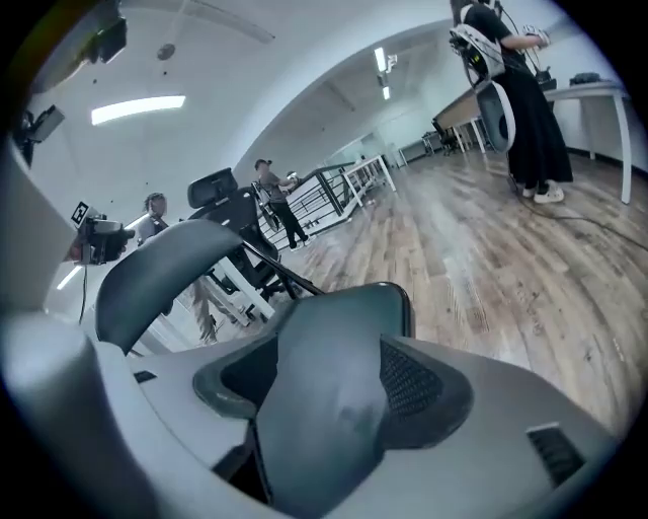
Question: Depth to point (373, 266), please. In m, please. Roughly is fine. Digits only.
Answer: 1.11

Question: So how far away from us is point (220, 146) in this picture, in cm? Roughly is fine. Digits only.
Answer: 253

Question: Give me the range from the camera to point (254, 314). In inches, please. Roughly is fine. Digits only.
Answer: 58

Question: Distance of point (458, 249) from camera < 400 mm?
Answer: Nope

